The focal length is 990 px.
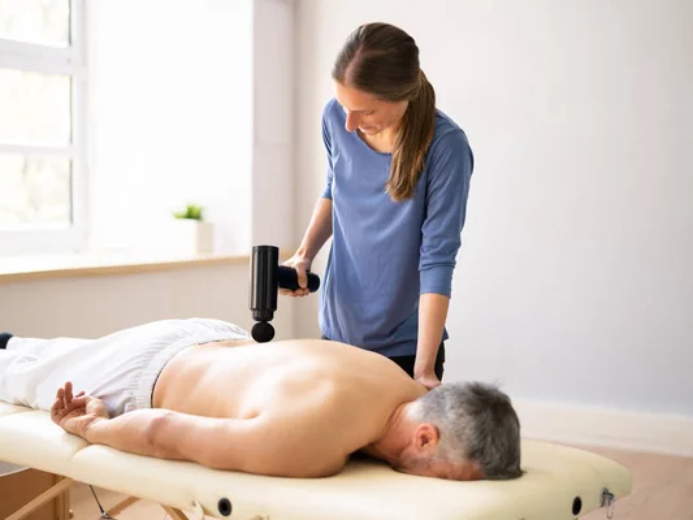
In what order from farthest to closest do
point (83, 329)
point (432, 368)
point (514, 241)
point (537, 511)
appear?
point (514, 241), point (83, 329), point (432, 368), point (537, 511)

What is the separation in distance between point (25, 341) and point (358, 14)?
7.85ft

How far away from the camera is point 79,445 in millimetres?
1815

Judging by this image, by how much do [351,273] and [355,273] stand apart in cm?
2

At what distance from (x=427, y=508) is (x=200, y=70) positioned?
3086 millimetres

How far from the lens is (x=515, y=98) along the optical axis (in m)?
4.00

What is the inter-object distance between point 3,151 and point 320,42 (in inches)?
56.3

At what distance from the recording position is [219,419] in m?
1.73

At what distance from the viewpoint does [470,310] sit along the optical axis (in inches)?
163

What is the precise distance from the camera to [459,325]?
4.16 meters

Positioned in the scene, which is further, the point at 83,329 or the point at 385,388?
the point at 83,329

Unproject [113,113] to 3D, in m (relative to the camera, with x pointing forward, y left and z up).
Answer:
(4.28, 1.01, 0.63)

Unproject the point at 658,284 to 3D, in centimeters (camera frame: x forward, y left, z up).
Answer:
(379, -119, -9)

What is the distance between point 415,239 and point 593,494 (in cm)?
66

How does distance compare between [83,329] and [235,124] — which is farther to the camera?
[235,124]

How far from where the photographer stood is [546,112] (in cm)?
395

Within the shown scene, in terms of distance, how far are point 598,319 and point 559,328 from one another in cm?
16

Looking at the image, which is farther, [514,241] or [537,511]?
[514,241]

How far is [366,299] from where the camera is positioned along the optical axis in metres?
2.16

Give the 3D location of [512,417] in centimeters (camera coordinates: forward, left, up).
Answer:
(164, -28, -26)

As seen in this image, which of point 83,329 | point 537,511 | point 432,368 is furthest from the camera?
point 83,329

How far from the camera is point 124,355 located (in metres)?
2.12

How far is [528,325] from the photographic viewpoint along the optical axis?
4.02 meters
